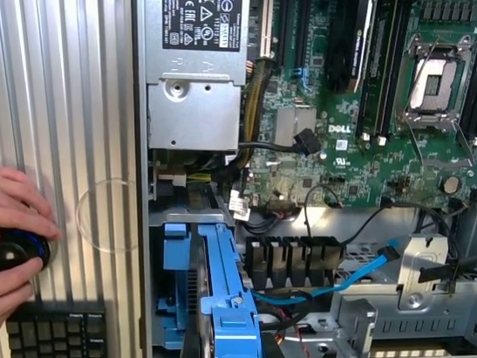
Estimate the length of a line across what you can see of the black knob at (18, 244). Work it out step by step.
True span ≈ 3.9 cm
Edge pixels: (18, 230), (18, 265)
Span in pixels = 265 - 230 = 35 px
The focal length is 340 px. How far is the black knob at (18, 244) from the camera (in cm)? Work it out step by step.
Distance = focal length * true span / span in pixels = 340 * 3.9 / 35 = 37.9 cm
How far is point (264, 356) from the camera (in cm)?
11.5
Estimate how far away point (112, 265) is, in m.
0.444
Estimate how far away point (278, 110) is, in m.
0.376
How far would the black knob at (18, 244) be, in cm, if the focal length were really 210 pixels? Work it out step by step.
Distance = focal length * true span / span in pixels = 210 * 3.9 / 35 = 23.4 cm
